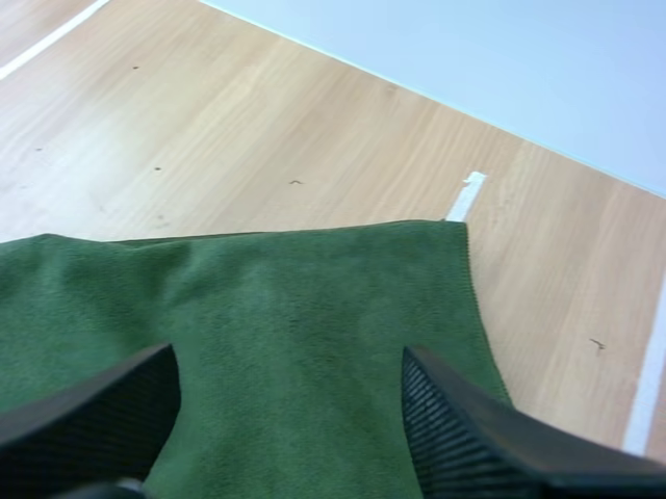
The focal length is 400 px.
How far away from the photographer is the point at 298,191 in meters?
0.332

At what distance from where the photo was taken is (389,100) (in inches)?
14.90

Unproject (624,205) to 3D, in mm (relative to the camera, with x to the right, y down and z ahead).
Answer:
(238, -39, 330)

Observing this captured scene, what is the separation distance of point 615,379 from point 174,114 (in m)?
0.410

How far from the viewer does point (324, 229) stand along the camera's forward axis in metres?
0.305

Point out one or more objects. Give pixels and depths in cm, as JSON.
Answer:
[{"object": "towel", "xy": [292, 301], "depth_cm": 27.7}]

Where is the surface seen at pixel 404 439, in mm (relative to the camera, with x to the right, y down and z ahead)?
(40, 112, 240)

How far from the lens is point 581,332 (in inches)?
11.16

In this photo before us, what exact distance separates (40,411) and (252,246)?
225 millimetres

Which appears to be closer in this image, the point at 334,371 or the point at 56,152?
the point at 334,371

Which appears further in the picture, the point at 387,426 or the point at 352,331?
the point at 352,331

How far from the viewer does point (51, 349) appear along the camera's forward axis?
0.856ft

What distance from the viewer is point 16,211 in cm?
32.1

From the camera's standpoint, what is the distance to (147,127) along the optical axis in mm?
361

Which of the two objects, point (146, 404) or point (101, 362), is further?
point (101, 362)

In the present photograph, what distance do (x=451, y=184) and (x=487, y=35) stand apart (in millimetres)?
198

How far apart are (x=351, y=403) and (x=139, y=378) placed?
0.576 feet

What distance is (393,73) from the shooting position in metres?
0.392
